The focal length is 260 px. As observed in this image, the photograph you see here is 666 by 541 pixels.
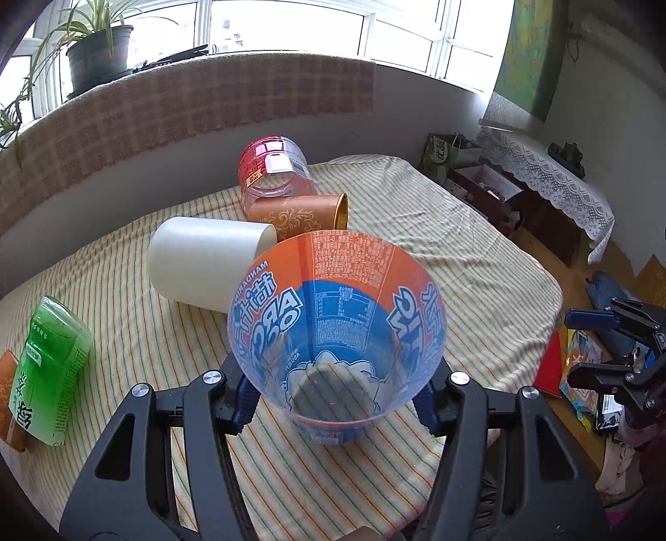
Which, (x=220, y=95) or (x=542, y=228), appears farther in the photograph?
(x=542, y=228)

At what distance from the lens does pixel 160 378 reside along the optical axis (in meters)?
0.149

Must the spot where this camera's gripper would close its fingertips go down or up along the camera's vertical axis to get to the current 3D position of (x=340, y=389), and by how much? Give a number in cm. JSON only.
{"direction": "down", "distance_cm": 5.4}

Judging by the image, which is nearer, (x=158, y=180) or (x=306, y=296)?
(x=306, y=296)

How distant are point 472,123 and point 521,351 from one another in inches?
37.41

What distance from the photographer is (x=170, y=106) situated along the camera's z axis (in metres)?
0.272

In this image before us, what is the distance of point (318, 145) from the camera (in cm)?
49.6

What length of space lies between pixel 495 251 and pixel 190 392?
0.368 meters

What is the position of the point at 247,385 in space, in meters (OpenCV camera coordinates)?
(-0.029, 0.040, 0.074)

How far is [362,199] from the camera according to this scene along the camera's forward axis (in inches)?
13.32

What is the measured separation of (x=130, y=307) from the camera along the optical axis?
0.183 metres

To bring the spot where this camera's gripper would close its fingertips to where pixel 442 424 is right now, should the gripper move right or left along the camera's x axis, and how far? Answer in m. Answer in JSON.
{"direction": "right", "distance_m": 0.032}

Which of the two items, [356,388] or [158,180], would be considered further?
[158,180]

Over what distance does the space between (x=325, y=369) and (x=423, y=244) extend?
7.41 inches

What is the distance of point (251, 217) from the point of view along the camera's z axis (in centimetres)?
21.9

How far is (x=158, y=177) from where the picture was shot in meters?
0.330

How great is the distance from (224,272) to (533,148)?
49.88 inches

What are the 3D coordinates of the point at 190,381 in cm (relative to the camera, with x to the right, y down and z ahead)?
(-10.7, 8.6, 15.4)

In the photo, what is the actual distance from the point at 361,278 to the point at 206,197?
0.973ft

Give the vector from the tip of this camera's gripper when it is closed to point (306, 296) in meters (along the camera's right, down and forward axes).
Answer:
(-0.012, -0.021, -0.016)

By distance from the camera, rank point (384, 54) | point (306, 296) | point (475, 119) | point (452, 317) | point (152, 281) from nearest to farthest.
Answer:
point (306, 296)
point (152, 281)
point (452, 317)
point (475, 119)
point (384, 54)

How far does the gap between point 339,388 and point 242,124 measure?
416 millimetres

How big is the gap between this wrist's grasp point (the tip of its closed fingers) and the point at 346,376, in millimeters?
64

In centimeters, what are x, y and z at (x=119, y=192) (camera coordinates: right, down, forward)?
(-34.7, -11.6, 29.3)

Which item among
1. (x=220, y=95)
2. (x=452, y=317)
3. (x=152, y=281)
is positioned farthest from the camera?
(x=220, y=95)

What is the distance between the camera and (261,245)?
168 mm

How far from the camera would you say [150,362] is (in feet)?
0.508
